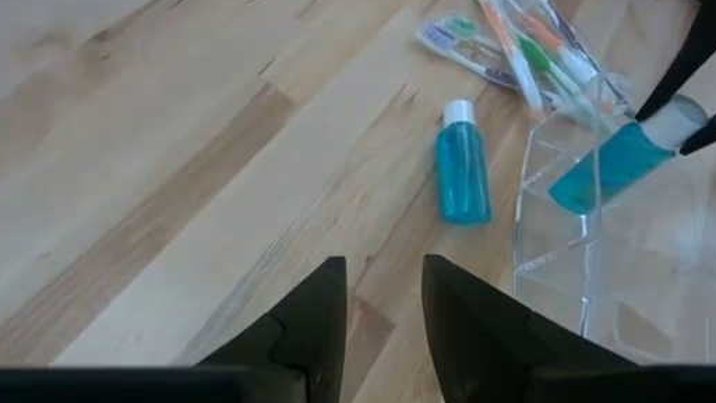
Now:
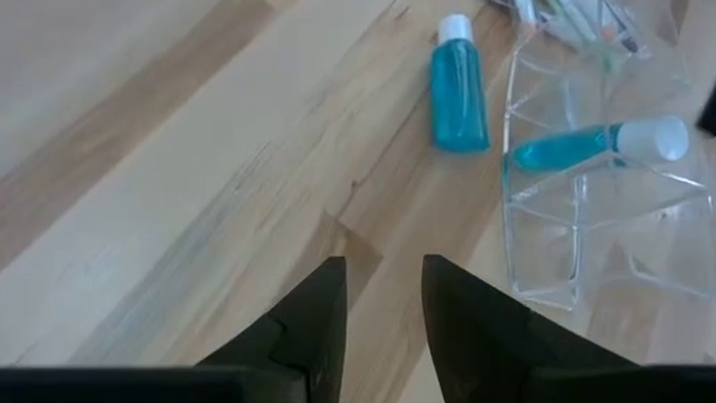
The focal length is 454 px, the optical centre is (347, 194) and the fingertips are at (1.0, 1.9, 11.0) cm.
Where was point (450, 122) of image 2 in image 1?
[456, 198]
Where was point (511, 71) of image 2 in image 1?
[526, 150]
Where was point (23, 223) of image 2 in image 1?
[87, 302]
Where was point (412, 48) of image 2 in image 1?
[420, 129]
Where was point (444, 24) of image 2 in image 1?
[448, 108]
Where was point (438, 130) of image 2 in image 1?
[446, 206]
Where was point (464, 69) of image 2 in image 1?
[466, 149]
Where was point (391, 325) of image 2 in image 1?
[404, 393]
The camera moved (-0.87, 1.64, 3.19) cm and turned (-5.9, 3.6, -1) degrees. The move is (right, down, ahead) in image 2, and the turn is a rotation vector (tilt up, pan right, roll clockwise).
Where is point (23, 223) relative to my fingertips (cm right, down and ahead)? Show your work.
In image 1: (87, 302)
Lens distortion: small
With the camera's turn undone = (87, 302) rotated by (5.9, -3.6, 1) degrees = (52, 252)
Disparity in x = 52 - 23 = 29 px
Pixels from centre = 52 - 347 = -295 px
Depth = (focal length × move right - pixels from centre × move ahead) / disparity = (454 × (-0.87) - (-295) × 3.19) / 29 = (-394.98 - (-941.05)) / 29 = 546.07 / 29 = 18.8 cm
Right of the camera ≈ -13.6 cm
Down from the camera ≈ 1.3 cm
Offset = (right, down, depth) - fingertips = (-13.6, 1.3, 18.8) - (1.0, 1.9, 11.0) = (-14.6, -0.6, 7.8) cm
If I closed now, would that point be between the fingertips? no
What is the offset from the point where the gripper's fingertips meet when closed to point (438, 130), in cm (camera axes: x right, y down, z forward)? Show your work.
In image 1: (446, 206)
Lens distortion: small
With the camera's turn undone = (446, 206) rotated by (5.9, -3.6, 1) degrees = (417, 161)
Disparity in y = 161 - 130 = 31 px
Pixels from centre = 161 - 194 = -33 px
Depth = (focal length × move down - pixels from centre × move ahead) / disparity = (454 × 1.64 - (-33) × 3.19) / 31 = (744.56 - (-105.27)) / 31 = 849.83 / 31 = 27.4 cm
Right of the camera = (x - centre x) × depth / focal length = (438 - 347) × 27.4 / 454 = 5.5 cm
Down from the camera = (y - centre y) × depth / focal length = (130 - 194) × 27.4 / 454 = -3.9 cm
Offset = (right, down, depth) - fingertips = (5.5, -3.9, 27.4) - (1.0, 1.9, 11.0) = (4.5, -5.8, 16.4) cm
If I closed now, would that point be between the fingertips? no
